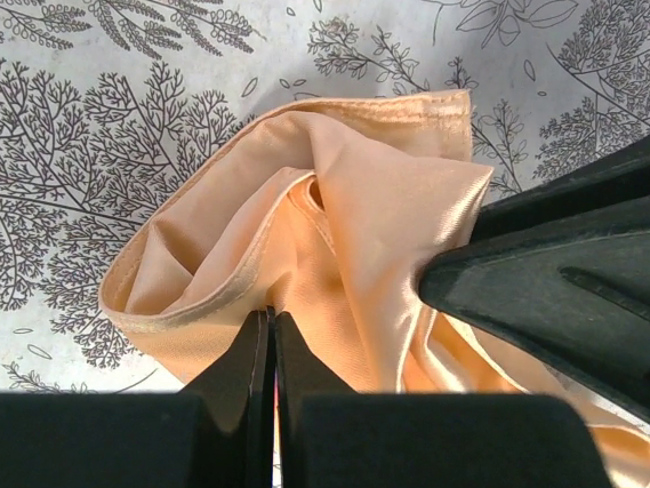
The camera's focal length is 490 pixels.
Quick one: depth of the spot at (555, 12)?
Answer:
The depth is 18.9 centimetres.
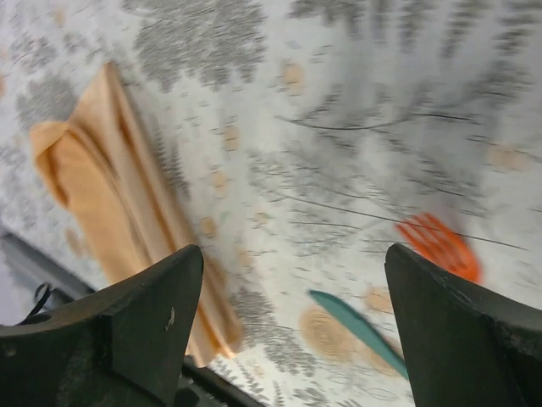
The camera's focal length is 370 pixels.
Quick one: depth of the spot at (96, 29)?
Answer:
The depth is 29.3 centimetres.
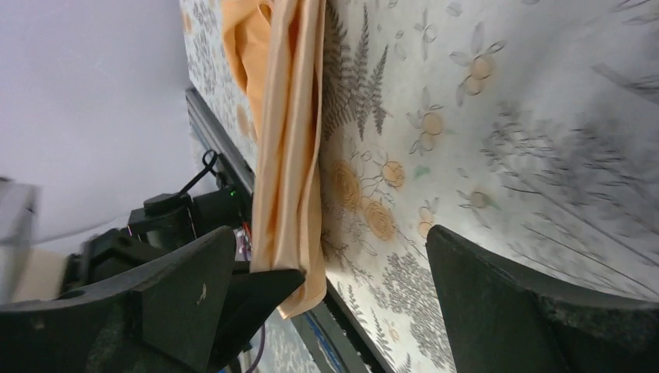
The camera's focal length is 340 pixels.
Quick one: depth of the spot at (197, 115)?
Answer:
The depth is 61.4 centimetres.
